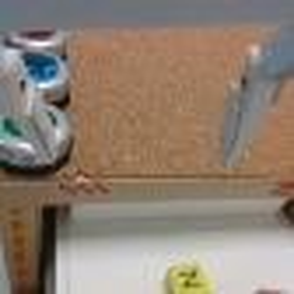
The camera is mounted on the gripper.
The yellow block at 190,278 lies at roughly 0.372 m from the camera.
